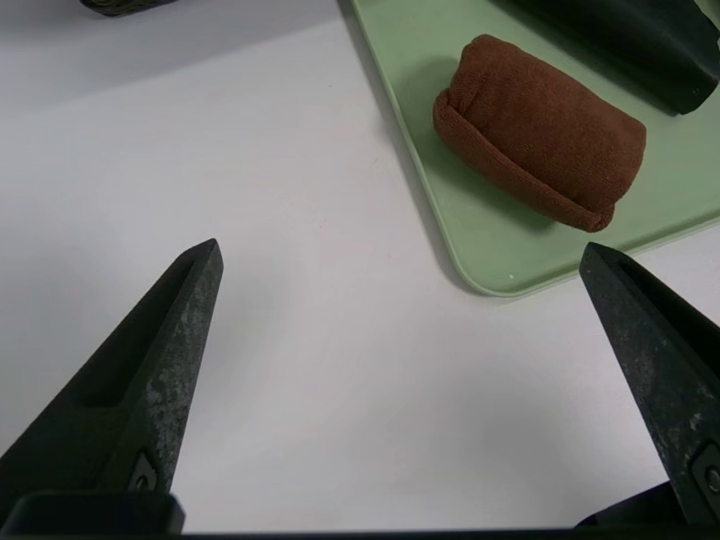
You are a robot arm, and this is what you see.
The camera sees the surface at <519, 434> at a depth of 0.296 metres.
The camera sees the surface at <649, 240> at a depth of 0.317 metres.
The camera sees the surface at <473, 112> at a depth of 0.268 metres.
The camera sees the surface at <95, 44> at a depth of 0.329 metres.
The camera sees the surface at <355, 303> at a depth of 0.306 metres.
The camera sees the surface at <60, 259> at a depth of 0.304 metres.
